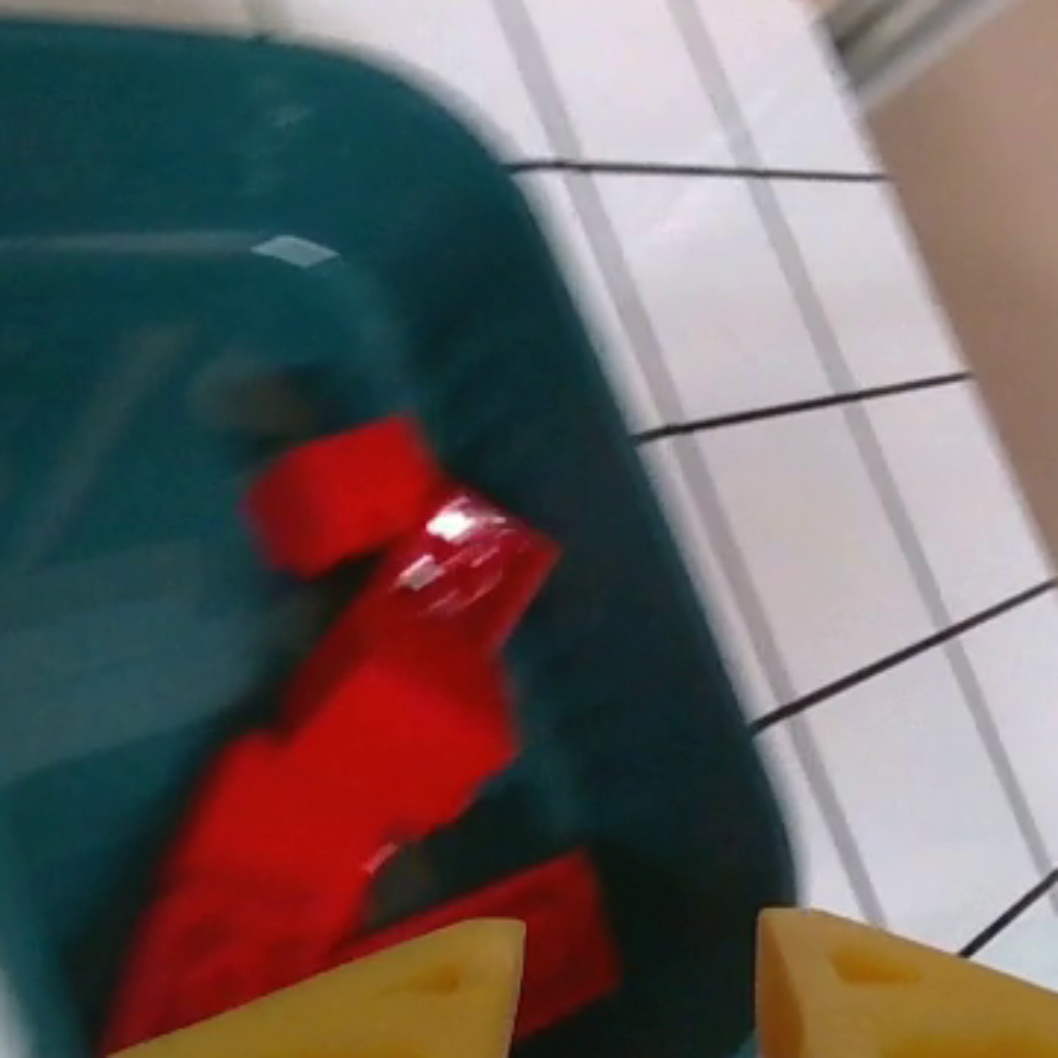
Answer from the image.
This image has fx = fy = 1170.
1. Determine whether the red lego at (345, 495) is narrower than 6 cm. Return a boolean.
true
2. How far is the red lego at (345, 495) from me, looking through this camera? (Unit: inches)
Close to 10.4 in.
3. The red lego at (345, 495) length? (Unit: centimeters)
Around 4.5 cm, longest side.
